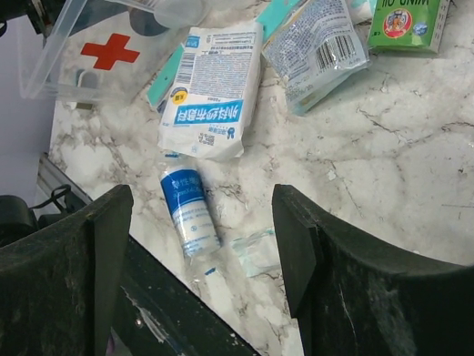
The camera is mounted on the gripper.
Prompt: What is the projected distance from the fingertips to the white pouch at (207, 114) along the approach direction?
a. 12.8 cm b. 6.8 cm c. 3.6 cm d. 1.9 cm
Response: a.

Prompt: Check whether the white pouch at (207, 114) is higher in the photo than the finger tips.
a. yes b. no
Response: a.

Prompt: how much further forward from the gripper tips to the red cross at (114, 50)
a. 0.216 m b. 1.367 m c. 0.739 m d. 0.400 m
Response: a.

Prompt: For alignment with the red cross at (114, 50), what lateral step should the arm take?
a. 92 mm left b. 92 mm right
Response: a.

